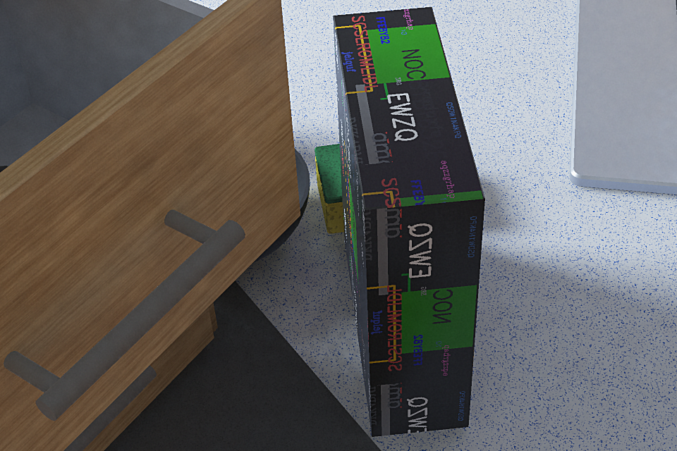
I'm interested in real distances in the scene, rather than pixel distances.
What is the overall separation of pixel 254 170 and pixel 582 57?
0.506 meters

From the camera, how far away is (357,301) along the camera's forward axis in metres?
0.724

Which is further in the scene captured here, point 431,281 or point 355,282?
point 355,282

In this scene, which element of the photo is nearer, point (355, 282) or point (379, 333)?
point (379, 333)

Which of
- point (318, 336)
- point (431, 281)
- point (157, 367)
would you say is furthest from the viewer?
point (318, 336)

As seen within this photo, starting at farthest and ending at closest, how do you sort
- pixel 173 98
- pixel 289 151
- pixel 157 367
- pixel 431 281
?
pixel 157 367
pixel 431 281
pixel 289 151
pixel 173 98

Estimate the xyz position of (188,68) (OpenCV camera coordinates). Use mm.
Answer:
(-64, -67, 471)

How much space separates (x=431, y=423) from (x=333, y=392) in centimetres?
7.1

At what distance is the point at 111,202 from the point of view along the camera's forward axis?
46.3 cm

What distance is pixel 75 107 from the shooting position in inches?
25.93

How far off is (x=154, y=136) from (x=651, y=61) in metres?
0.612

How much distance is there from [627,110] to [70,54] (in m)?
0.485

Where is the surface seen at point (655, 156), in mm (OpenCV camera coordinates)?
(249, -55, 875)

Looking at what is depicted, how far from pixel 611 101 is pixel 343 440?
1.286 feet

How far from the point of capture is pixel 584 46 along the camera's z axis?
38.59 inches

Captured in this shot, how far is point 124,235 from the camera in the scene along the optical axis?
0.479 m

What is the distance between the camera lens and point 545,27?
102.3cm

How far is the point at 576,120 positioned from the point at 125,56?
0.441 m

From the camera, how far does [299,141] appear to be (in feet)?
3.029

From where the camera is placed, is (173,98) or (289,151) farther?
(289,151)

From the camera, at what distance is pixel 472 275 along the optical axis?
61.3 centimetres

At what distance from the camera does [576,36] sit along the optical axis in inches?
39.12

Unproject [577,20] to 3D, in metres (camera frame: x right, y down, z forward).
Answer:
(0.217, -0.186, 1.011)
